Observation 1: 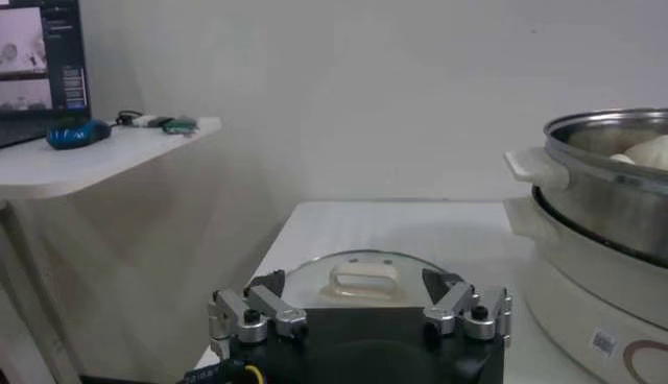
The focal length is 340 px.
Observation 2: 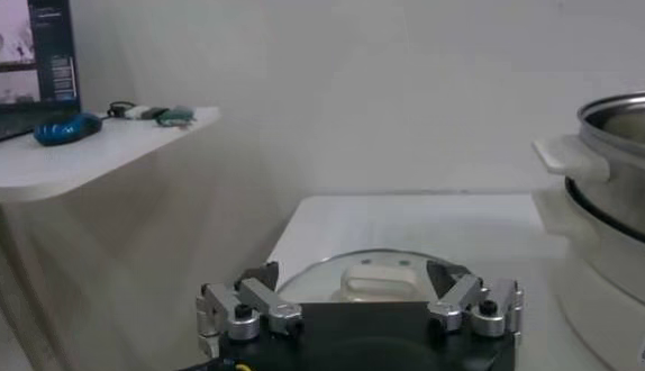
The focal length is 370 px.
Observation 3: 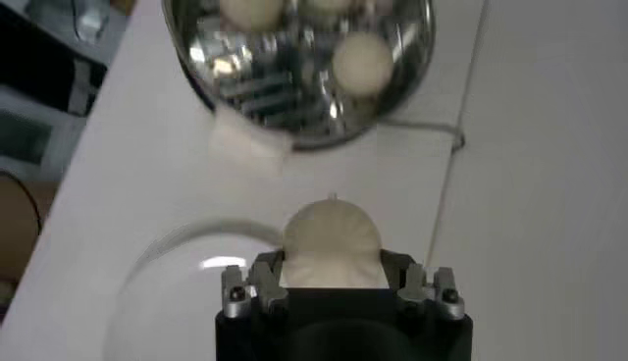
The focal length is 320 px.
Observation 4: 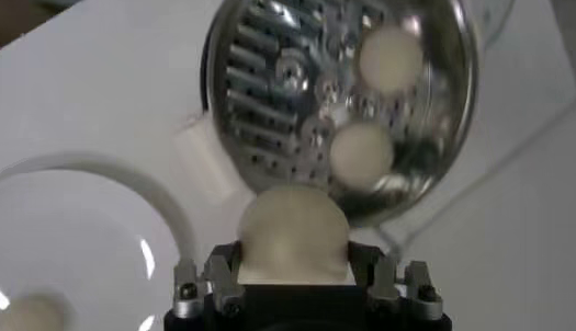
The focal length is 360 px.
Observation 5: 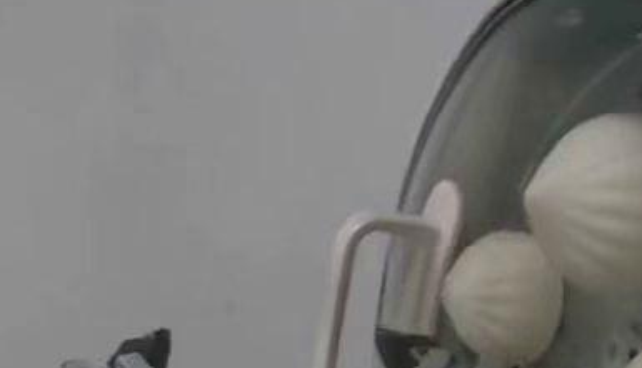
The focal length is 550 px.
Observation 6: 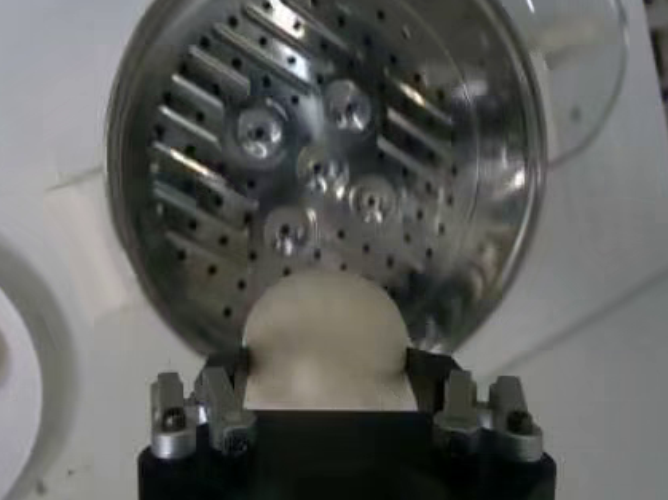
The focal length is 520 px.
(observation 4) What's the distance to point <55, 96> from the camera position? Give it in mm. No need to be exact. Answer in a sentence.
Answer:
The distance between the camera and point <55, 96> comes out to 469 millimetres.
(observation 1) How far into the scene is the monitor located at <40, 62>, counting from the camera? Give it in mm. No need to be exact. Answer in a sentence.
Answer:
Relative to the camera, the monitor located at <40, 62> sits at a depth of 645 millimetres.
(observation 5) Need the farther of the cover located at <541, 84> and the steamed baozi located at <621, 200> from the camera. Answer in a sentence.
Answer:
From the camera's viewpoint, the farther of the cover located at <541, 84> and the steamed baozi located at <621, 200> is the cover.
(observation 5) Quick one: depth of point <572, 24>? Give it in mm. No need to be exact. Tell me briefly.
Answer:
In camera coordinates, point <572, 24> has a depth of 255 millimetres.
